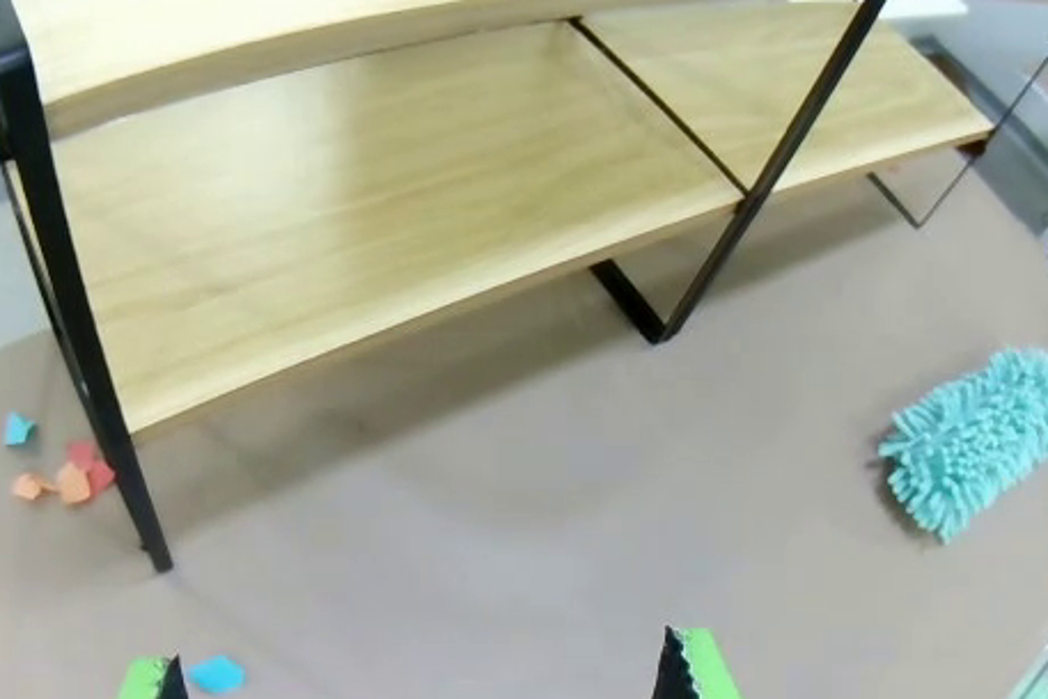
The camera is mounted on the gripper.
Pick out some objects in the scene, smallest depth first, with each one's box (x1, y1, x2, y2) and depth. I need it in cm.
wooden shelf: [55, 25, 736, 435], 40.5 cm
blue paper scrap: [188, 655, 245, 694], 46.6 cm
orange paper scrap: [57, 463, 92, 506], 50.4 cm
blue paper scrap: [5, 413, 37, 447], 51.5 cm
wooden shelf: [587, 2, 993, 190], 55.9 cm

